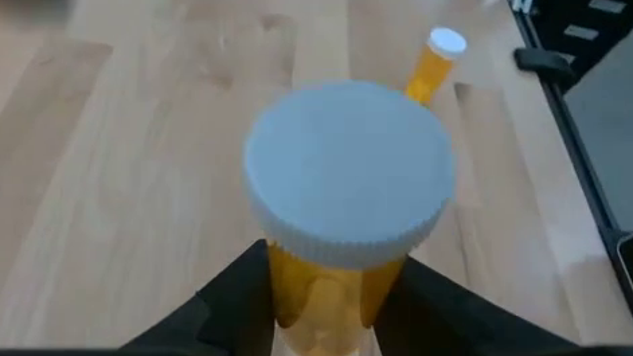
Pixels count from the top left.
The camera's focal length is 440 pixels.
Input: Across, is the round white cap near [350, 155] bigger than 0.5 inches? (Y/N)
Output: Y
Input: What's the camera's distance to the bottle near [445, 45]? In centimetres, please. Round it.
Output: It's about 30 centimetres away.
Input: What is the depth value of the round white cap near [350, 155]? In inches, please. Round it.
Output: It's 2 inches away.
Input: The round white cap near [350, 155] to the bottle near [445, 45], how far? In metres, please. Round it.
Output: Approximately 0.28 metres.
